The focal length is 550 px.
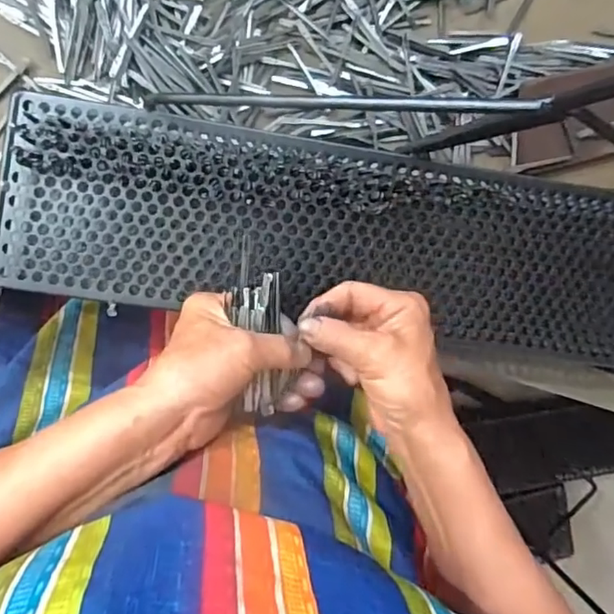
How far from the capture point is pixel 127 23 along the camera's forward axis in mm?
410

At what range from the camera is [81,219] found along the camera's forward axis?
1.257 ft

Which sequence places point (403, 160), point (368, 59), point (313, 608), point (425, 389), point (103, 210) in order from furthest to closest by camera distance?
point (368, 59)
point (403, 160)
point (103, 210)
point (425, 389)
point (313, 608)

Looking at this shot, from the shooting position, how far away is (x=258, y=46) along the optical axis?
44.3 centimetres

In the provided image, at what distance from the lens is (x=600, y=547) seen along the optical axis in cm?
124.6

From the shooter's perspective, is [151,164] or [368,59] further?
[368,59]

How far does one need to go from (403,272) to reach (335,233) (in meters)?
0.063

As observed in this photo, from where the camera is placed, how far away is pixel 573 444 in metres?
1.112

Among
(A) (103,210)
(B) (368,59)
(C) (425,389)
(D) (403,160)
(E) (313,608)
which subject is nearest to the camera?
(E) (313,608)

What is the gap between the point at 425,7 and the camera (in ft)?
1.565

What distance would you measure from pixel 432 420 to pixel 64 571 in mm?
217

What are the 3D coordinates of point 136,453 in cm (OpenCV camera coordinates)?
(-9.7, 8.1, 31.1)

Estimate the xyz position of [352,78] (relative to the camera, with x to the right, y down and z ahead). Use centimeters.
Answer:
(4.0, -20.2, 46.5)

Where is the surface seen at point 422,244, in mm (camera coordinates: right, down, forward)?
(90, -52, 438)

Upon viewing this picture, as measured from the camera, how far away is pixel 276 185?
0.404 m

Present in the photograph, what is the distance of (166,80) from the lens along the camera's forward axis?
16.45 inches

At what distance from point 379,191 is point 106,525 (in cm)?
29.1

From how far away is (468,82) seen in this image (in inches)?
19.06

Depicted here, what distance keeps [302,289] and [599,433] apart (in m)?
0.906

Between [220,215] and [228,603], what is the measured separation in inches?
9.85

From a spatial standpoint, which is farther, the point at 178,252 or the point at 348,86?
the point at 348,86

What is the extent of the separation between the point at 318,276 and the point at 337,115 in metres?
0.153
